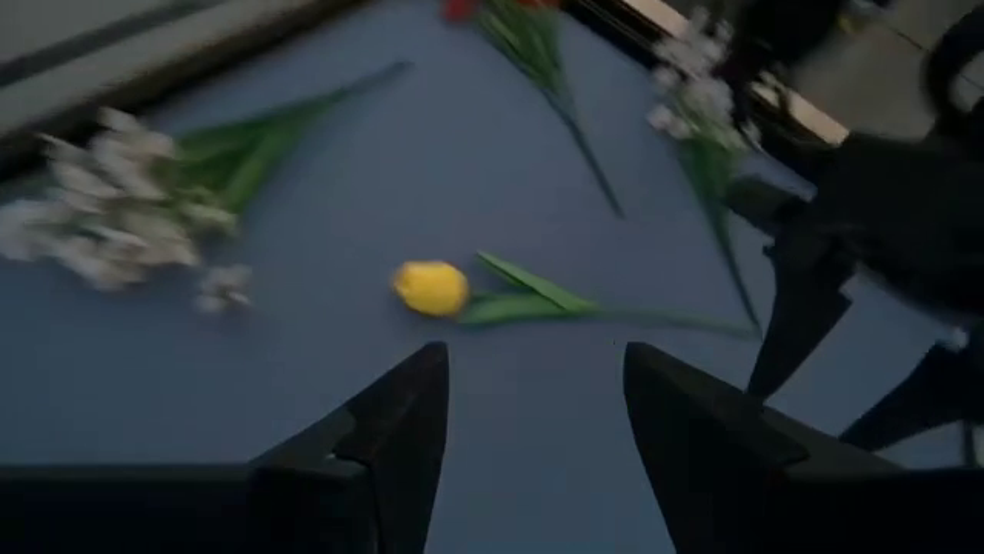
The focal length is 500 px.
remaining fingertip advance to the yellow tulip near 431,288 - 20.8 cm
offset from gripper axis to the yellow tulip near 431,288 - 5.3 cm to the left and 6.0 cm down
